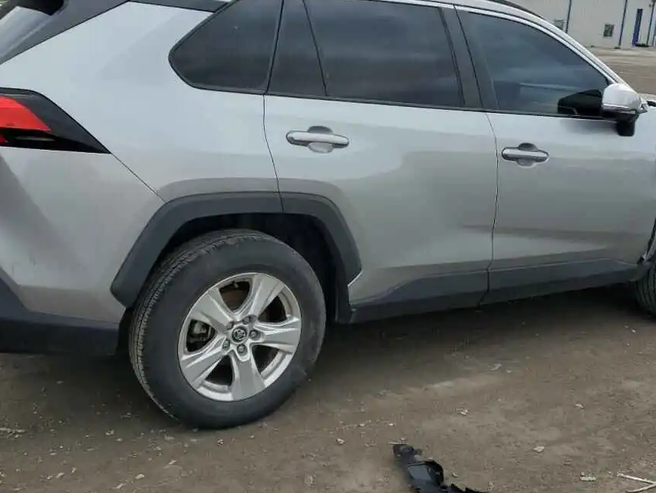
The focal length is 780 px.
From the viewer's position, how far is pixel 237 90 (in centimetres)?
312

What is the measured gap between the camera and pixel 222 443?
3272 mm

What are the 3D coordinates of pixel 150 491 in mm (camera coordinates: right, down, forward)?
(-652, 897, 2951)

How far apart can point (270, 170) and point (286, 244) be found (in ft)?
1.25

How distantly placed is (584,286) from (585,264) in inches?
6.6

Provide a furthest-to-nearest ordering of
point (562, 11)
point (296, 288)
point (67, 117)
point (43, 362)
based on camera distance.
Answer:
point (562, 11)
point (43, 362)
point (296, 288)
point (67, 117)

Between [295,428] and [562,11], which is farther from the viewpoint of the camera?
[562,11]

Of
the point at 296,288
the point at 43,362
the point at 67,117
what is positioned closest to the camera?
the point at 67,117

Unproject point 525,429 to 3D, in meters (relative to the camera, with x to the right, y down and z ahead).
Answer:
(0.87, 0.80, 3.50)

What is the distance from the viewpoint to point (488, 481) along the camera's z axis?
3.11 m

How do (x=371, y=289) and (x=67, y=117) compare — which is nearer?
(x=67, y=117)

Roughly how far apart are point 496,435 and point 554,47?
79.9 inches

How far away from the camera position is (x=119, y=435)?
10.9 feet

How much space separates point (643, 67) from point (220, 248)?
4129 centimetres

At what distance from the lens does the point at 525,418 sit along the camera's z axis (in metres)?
3.60

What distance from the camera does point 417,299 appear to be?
3684 mm

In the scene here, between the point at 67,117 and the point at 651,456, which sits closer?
the point at 67,117

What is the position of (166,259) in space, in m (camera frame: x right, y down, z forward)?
(-0.63, 0.05, 3.08)

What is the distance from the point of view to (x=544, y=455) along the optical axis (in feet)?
10.8

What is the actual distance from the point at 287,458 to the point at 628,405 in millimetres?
1695

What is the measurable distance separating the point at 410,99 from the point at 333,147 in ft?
1.71

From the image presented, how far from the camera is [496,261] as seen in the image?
3856 millimetres

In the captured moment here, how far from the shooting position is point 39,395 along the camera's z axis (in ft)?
11.8
